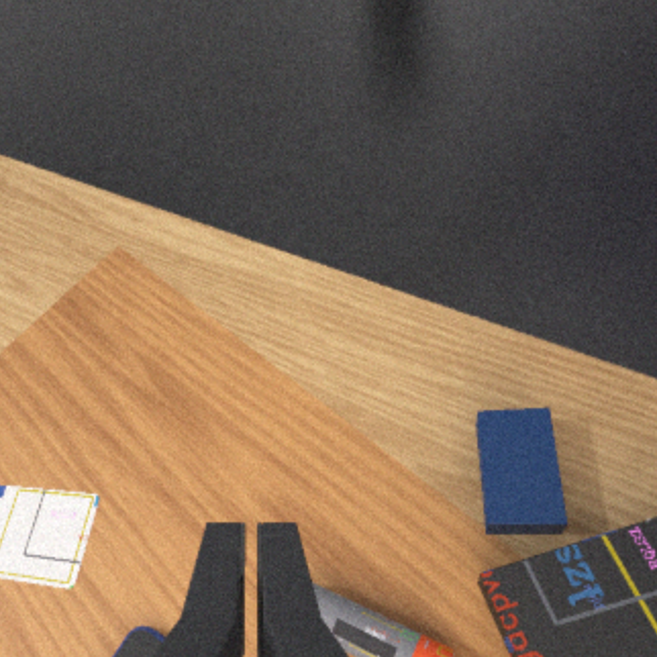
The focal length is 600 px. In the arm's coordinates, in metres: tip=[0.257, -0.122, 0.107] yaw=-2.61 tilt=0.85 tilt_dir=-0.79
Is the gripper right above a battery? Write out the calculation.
Battery: pixel (386, 643)
Going straight down, the gripper lands at: (347, 642)
Error right in the picture ~ 0.017 m
Error up in the picture ~ -0.001 m
Picture right, in the arm's axes = (cos(yaw), sin(yaw)) = (cos(-2.61), sin(-2.61)) = (-0.862, -0.507)
Picture up, in the arm's axes = (-sin(yaw), cos(yaw)) = (0.507, -0.862)
Move = error right * picture right + error up * picture up = 0.017 * (-0.862, -0.507) + (-0.001) * (0.507, -0.862) = (-0.015, -0.008) m
New position = tip + move = (0.257, -0.122) + (-0.015, -0.008) = (0.242, -0.130) m
Distance to move = sqrt((-0.015)**2 + (-0.008)**2) = 0.017 m
Lined up (within 0.02 m)? 0.017 < 0.02, so yes
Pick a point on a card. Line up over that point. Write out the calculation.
Card: pixel (27, 535)
Going straight down, the gripper lands at: (347, 642)
Error right in the picture ~ -0.184 m
Error up in the picture ~ 0.064 m
Picture right, in the arm's axes = (cos(yaw), sin(yaw)) = (cos(-2.61), sin(-2.61)) = (-0.862, -0.507)
Picture up, in the arm's axes = (-sin(yaw), cos(yaw)) = (0.507, -0.862)
Move = error right * picture right + error up * picture up = -0.184 * (-0.862, -0.507) + 0.064 * (0.507, -0.862) = (0.191, 0.038) m
New position = tip + move = (0.257, -0.122) + (0.191, 0.038) = (0.448, -0.084) m
Distance to move = sqrt(0.191**2 + 0.038**2) = 0.195 m
Lined up already (within 0.02 m)? 0.195 >= 0.02, so no
